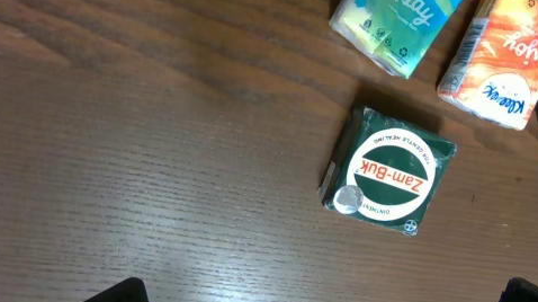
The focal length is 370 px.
<question>To stop the teal Play tissue pack at x=402, y=0 from being pushed sideways into the orange pack at x=522, y=27, which side of the teal Play tissue pack at x=402, y=0 should a stopper go on, left or right, as the camera sees it?</question>
<answer>Right</answer>
<question>Supposing the image were spun a quarter turn twice, would the orange pack at x=522, y=27 lie to the right or left of the teal Play tissue pack at x=402, y=0?</question>
<answer>Left</answer>
